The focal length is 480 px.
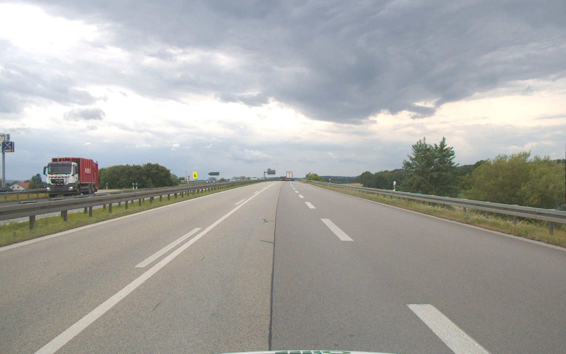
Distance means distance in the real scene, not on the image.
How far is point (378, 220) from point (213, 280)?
10.7 m

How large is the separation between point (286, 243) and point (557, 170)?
18224 mm

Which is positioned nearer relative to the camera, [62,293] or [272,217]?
[62,293]

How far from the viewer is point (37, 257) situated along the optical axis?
27.8 feet

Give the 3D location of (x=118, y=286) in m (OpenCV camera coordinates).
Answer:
(-2.27, 1.43, 6.39)

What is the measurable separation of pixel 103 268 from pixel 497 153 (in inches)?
893

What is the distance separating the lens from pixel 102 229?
13.0 meters

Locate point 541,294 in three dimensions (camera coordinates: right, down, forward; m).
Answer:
(3.32, 1.50, 6.22)

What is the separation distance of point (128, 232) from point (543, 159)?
21154mm

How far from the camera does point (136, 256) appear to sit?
8.68 m

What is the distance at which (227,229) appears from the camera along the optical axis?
1315 centimetres

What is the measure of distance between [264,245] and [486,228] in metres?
7.65

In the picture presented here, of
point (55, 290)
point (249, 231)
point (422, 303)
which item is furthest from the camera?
point (249, 231)

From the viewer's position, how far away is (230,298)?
5.83 meters

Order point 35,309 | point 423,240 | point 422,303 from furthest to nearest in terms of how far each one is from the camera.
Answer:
point 423,240
point 422,303
point 35,309

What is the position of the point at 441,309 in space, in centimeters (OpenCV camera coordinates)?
(180, 150, 556)

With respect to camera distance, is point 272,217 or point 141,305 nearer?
point 141,305

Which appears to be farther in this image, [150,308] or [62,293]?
[62,293]

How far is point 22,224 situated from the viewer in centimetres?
1358

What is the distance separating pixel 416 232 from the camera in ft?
43.3

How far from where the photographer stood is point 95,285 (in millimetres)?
6384

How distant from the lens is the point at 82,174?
45.3m

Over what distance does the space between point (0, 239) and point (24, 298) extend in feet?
17.9
